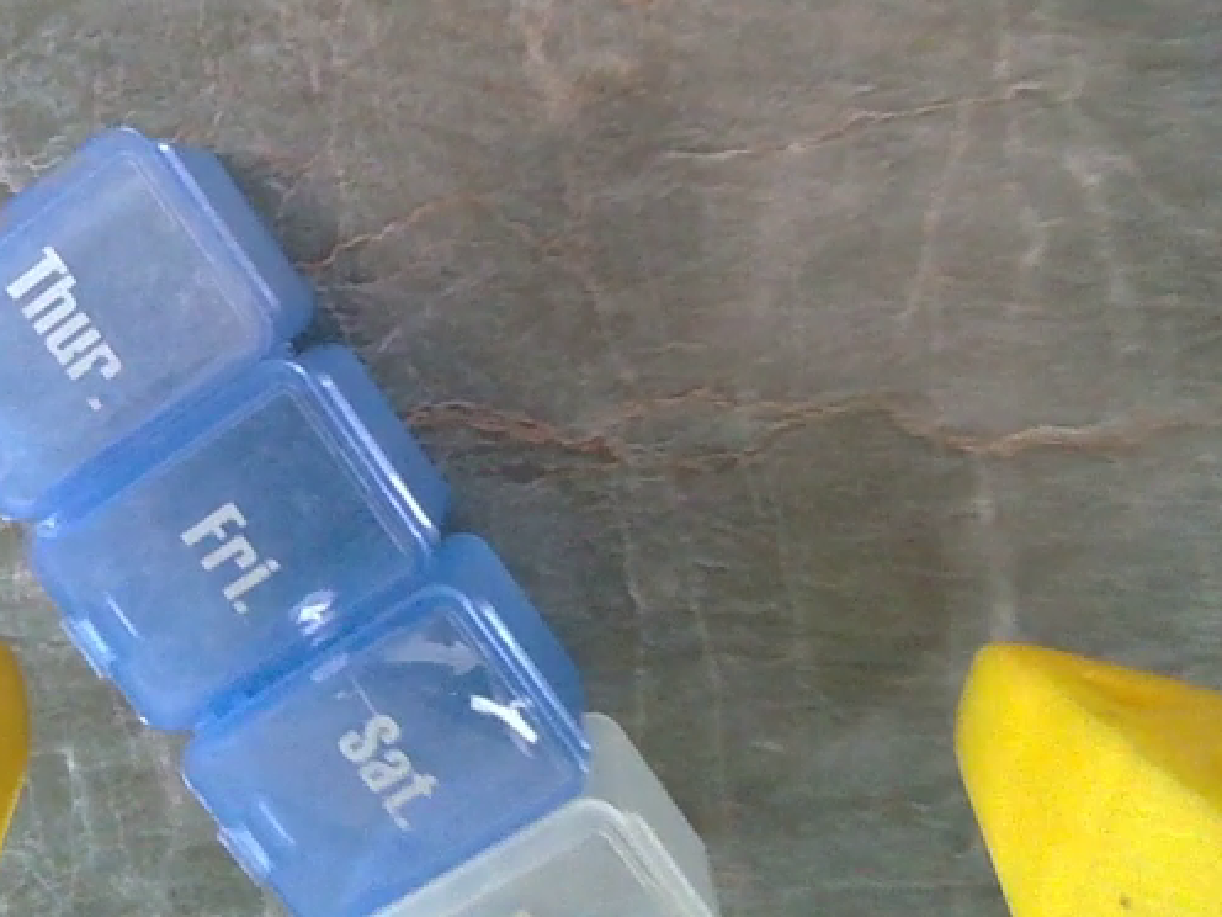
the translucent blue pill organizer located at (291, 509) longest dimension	4.3 centimeters
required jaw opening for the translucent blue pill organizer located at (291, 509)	2.8 centimeters
